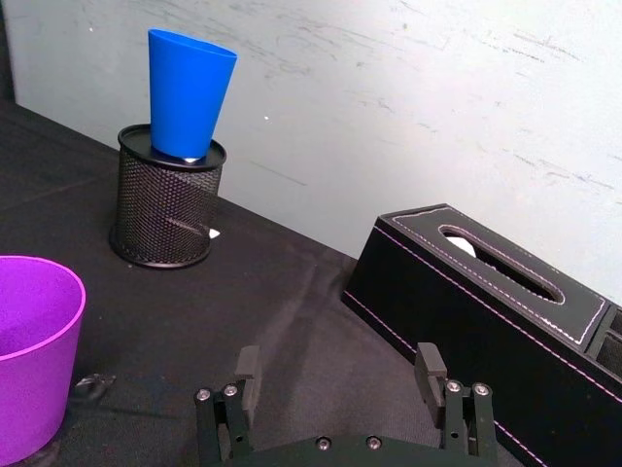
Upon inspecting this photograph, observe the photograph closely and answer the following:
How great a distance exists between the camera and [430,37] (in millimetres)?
561

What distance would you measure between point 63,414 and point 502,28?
63.9 cm

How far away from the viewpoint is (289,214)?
761mm

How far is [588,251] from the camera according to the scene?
23.50 inches

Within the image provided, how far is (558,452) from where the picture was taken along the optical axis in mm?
253

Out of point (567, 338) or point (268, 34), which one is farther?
point (268, 34)

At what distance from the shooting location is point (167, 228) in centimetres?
30.8

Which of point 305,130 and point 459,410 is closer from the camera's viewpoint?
point 459,410

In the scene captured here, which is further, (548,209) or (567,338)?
(548,209)

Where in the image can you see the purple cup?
[29, 350]

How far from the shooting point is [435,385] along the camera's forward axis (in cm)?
14.1

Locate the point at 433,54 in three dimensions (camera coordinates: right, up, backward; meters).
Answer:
(0.185, 0.268, -0.568)

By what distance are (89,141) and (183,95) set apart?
0.297 metres

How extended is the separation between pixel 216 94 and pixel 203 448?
23.4 centimetres

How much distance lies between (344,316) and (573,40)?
0.488 m

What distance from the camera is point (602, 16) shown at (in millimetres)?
487

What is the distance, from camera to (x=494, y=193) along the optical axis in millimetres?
612

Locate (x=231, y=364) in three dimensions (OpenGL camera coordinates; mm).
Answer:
(-55, -91, -266)
